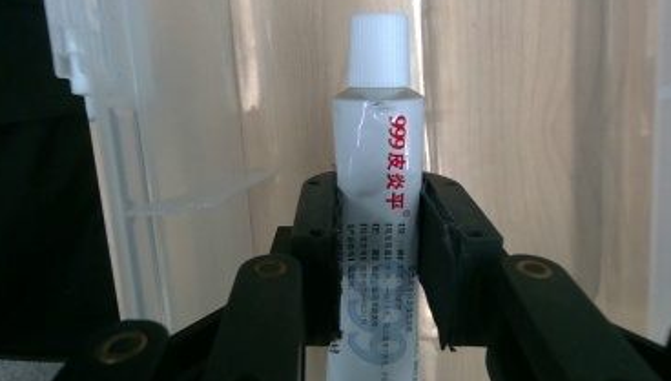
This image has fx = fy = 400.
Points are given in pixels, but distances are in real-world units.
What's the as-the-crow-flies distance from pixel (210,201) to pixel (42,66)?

Best guess: 0.108 m.

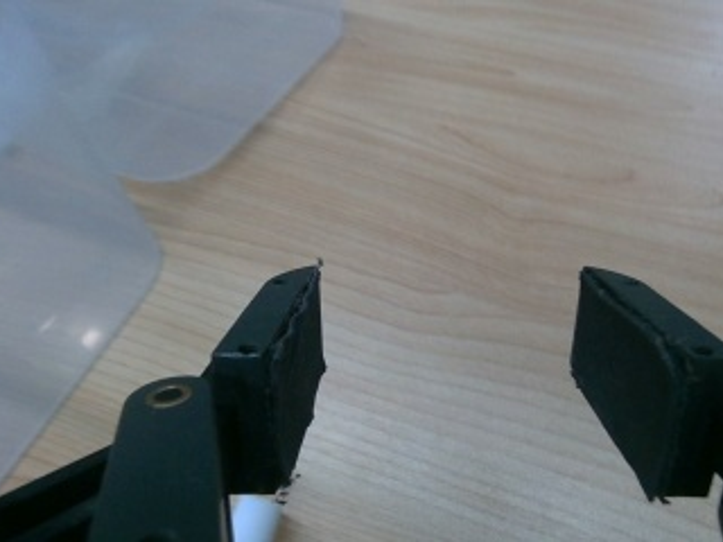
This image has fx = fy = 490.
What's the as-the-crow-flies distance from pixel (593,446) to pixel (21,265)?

Best guess: 0.211 m.

